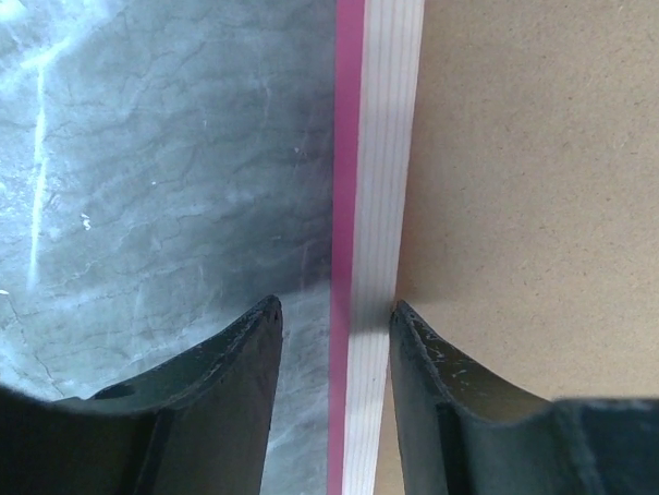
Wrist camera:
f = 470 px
lens-to-point at (474, 115) distance - 13.6 centimeters
closer one (the point at (510, 116), the point at (46, 27)) - the point at (46, 27)
the point at (617, 63) camera range - 13.2 centimeters
the point at (74, 53) distance from lens - 10.5 centimeters
